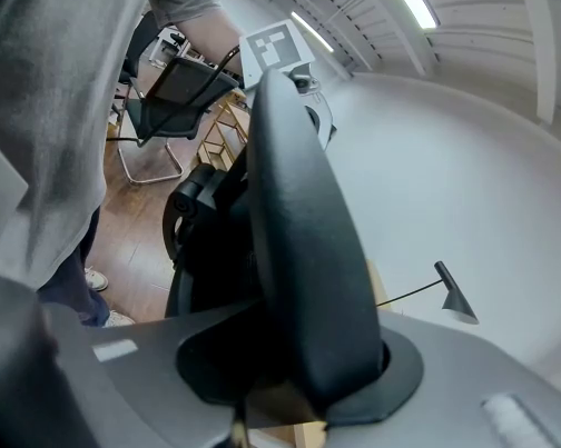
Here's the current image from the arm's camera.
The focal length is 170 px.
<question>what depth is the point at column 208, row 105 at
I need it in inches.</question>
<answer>40.0 in</answer>
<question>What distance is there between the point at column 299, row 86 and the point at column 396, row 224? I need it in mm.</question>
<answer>1469 mm</answer>
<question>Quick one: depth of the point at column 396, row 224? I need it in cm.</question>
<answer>125.5 cm</answer>
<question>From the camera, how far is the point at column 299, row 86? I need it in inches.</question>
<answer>6.9 in</answer>
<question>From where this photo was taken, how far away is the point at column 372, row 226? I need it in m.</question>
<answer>1.458 m</answer>
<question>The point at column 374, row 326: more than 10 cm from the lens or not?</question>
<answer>No</answer>
